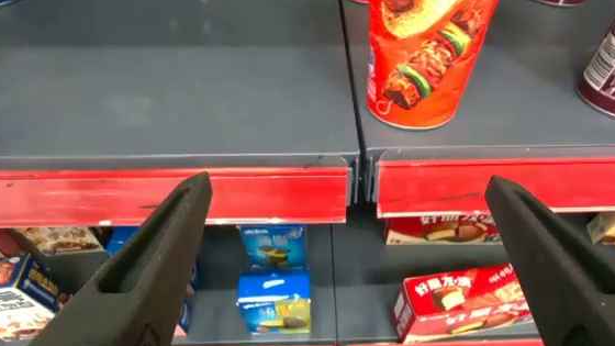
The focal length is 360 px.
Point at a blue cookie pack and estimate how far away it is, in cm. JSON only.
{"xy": [272, 291], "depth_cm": 49.5}
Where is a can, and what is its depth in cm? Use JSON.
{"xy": [426, 31], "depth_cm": 20.6}
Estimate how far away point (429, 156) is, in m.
0.25
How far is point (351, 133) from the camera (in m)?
0.26
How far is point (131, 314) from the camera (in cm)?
7.0
